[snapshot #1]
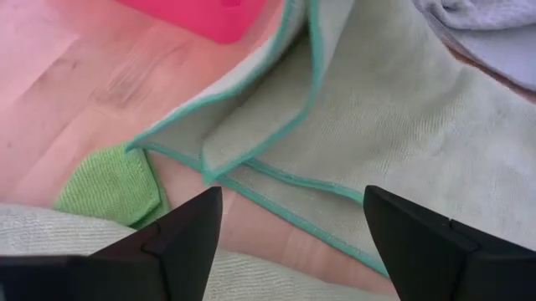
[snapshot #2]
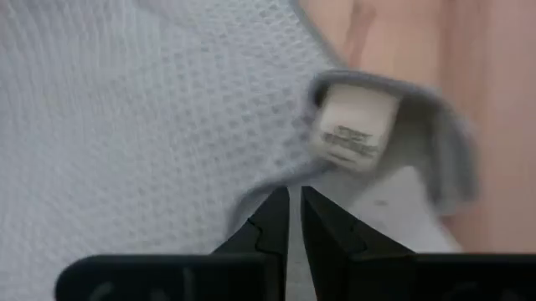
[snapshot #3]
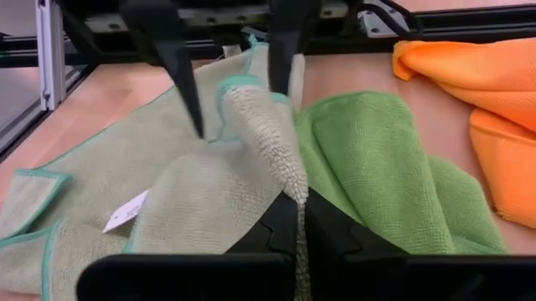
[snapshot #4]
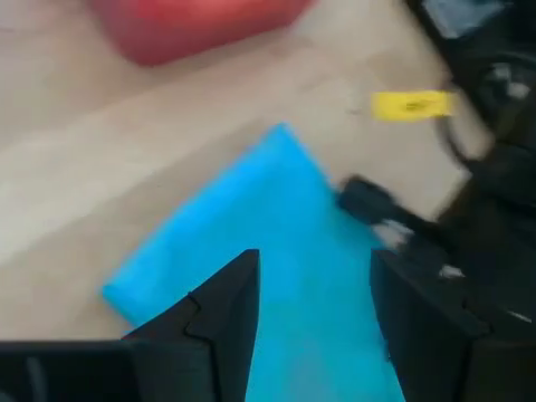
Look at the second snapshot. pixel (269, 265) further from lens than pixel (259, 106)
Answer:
no
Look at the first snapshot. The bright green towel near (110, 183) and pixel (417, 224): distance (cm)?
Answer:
It comes to 17.7 cm.
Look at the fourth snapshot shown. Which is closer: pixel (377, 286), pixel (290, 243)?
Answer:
Pixel (377, 286) is nearer.
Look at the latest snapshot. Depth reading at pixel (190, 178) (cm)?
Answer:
It's about 22.2 cm away.
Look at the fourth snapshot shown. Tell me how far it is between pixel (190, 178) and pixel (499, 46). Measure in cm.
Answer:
My estimate is 38.4 cm.
